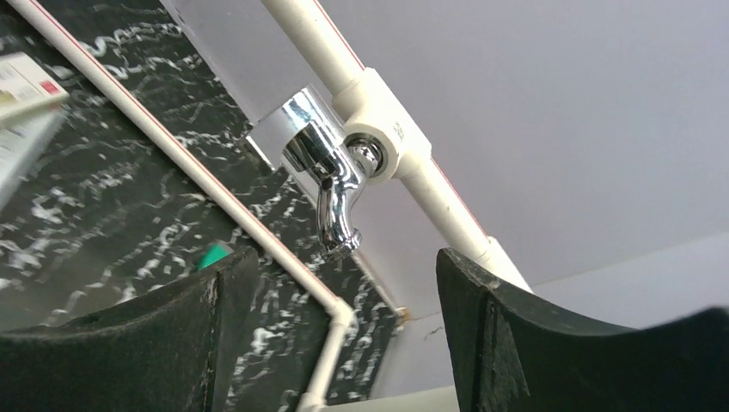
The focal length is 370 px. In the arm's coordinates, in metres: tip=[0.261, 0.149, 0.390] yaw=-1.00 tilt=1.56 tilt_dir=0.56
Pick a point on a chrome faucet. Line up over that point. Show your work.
Chrome faucet: pixel (297, 135)
Going straight down, the gripper lands at: (47, 400)
Offset right in the image ≈ -0.034 m (measured parallel to the ground, though from here the point appears right of the landing spot)
Offset up in the image ≈ 0.042 m
Image right, in the arm's axes = (cos(yaw), sin(yaw)) = (cos(-1.00), sin(-1.00)) = (0.540, -0.841)
Image up, in the arm's axes = (-sin(yaw), cos(yaw)) = (0.841, 0.540)
Move = offset right × image right + offset up × image up = -0.034 × (0.540, -0.841) + 0.042 × (0.841, 0.540) = (0.017, 0.051) m
Target = tip + move = (0.261, 0.149) + (0.017, 0.051) = (0.278, 0.200) m
Distance to move = √(0.017² + 0.051²) = 0.054 m
Lined up before the move (within 0.02 m)? 0.054 ≥ 0.02, so no
